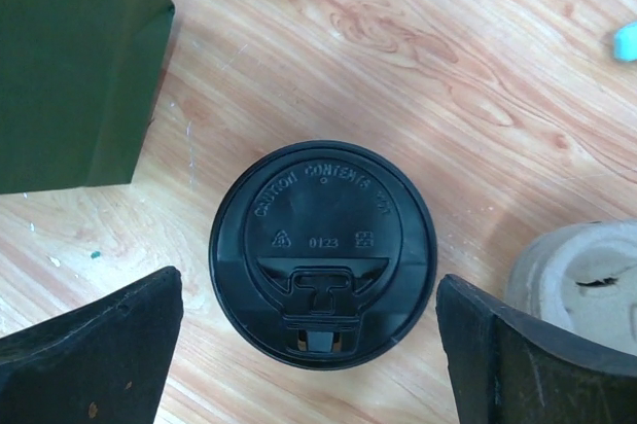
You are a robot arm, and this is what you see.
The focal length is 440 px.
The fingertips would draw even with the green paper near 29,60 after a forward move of 7.2 cm.
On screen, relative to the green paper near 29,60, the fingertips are lower.
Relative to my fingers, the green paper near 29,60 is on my left.
